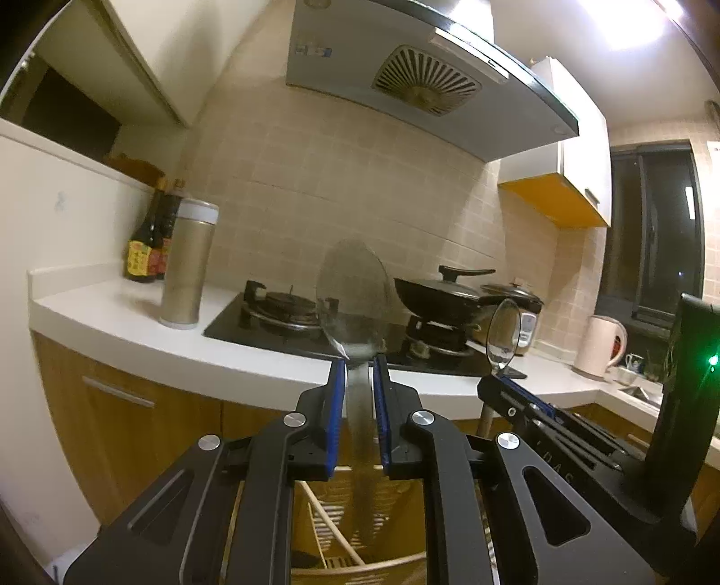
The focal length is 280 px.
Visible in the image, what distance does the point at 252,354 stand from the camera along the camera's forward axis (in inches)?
14.73

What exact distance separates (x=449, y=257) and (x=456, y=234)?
0.10 metres

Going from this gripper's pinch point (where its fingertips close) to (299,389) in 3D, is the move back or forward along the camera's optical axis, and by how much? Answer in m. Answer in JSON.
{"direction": "forward", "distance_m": 0.211}

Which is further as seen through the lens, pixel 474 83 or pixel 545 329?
pixel 545 329

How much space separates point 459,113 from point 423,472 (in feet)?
3.40

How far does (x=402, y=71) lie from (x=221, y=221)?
29.49 inches

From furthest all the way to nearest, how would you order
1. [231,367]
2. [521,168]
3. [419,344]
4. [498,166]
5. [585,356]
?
1. [498,166]
2. [521,168]
3. [585,356]
4. [419,344]
5. [231,367]

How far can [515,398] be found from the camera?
13.7 centimetres

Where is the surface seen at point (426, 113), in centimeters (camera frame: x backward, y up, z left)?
(-82.3, 67.5, -24.3)

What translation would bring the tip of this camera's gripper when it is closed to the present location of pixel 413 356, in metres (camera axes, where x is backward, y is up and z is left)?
(-0.420, -0.083, -0.111)

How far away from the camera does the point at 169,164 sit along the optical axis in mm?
684

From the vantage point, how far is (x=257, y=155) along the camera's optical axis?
0.79 meters

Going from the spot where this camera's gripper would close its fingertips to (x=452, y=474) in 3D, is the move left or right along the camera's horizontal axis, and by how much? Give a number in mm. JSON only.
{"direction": "right", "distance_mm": 23}

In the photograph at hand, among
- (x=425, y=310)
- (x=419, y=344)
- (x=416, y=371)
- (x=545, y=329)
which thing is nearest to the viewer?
(x=416, y=371)

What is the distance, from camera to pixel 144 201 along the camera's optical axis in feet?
1.86

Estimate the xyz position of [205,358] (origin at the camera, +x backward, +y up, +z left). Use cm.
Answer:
(-31.0, -7.7, 19.8)

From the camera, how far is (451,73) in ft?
1.88

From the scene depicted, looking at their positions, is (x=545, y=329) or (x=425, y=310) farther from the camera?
(x=545, y=329)

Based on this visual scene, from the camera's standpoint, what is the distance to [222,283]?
83.3cm

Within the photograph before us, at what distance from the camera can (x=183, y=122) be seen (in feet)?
2.05

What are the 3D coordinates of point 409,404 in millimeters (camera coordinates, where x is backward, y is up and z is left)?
(-90, -37, -17)

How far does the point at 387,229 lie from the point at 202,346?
0.76m

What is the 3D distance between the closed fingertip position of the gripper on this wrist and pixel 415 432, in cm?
5.8

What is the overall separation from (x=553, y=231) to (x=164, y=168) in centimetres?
178.3

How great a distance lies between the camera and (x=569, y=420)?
131 millimetres

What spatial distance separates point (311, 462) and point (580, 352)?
118.4 centimetres

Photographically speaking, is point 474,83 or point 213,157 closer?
point 474,83
